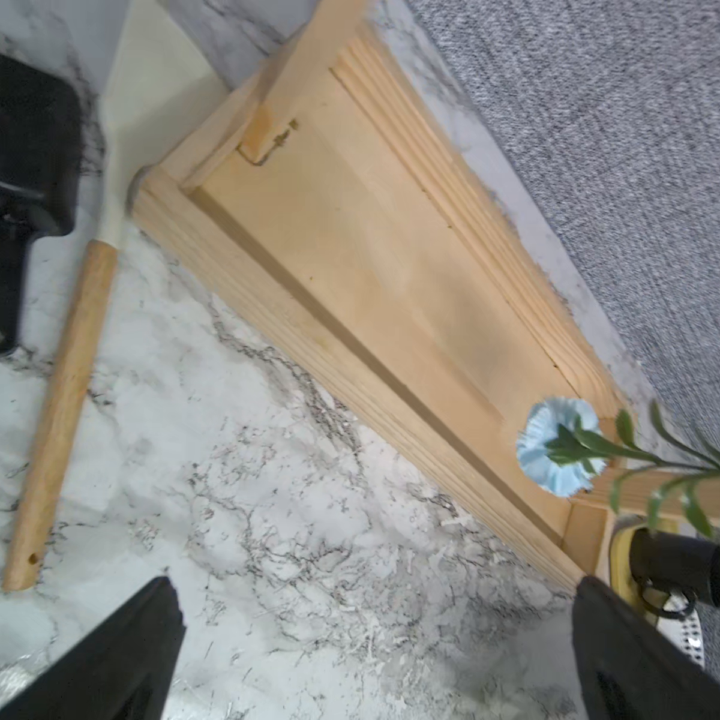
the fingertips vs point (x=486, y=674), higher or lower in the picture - Higher.
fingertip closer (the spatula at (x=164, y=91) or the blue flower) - The blue flower.
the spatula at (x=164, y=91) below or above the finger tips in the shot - Above.
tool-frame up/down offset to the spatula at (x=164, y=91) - 4.7 inches up.
